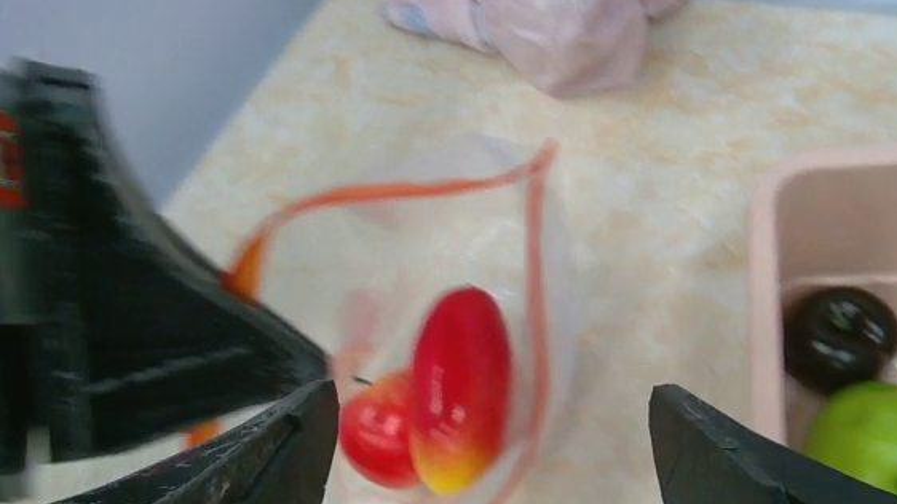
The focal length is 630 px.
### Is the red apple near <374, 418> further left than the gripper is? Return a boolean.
True

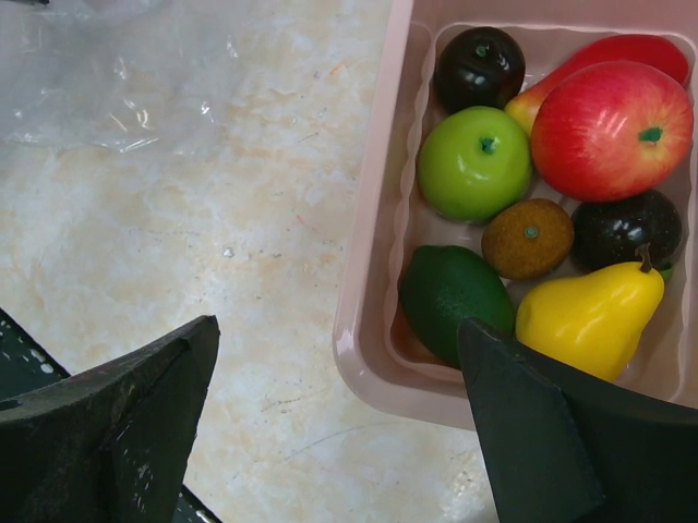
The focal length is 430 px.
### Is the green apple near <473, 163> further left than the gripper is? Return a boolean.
False

